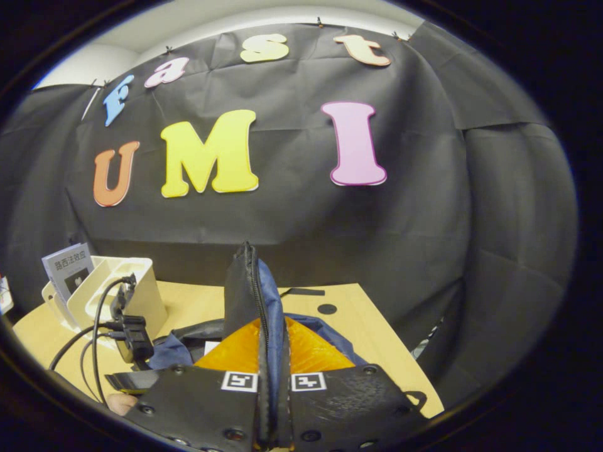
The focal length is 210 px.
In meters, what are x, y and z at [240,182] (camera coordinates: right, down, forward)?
(-0.176, -0.152, 0.586)

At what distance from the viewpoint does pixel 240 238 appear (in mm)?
602

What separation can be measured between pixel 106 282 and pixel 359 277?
74.4 cm

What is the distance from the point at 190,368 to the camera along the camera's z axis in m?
0.053

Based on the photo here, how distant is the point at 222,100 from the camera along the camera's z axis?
0.556 metres

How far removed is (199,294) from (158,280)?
0.799 ft

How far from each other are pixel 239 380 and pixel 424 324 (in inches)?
34.40

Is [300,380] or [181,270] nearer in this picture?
[300,380]

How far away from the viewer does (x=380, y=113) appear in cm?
52.2

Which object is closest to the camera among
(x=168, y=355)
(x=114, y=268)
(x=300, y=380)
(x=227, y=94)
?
(x=300, y=380)

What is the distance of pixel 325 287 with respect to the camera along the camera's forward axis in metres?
0.679

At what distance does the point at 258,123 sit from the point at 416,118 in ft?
1.719

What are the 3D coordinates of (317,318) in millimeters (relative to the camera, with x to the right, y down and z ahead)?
(48, 262, 474)

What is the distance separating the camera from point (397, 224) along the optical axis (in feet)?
1.946

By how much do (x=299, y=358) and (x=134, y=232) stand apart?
0.820 metres

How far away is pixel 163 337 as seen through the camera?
0.334 meters

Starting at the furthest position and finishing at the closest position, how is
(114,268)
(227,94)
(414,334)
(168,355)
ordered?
(414,334) > (227,94) > (114,268) > (168,355)

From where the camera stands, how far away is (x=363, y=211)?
58.6 cm

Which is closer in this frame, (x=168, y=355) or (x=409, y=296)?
(x=168, y=355)

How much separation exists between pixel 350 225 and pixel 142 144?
2.743 ft

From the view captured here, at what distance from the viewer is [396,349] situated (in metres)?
0.352

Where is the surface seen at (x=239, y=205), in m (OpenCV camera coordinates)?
(-0.183, -0.072, 0.593)

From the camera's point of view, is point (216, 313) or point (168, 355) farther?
point (216, 313)
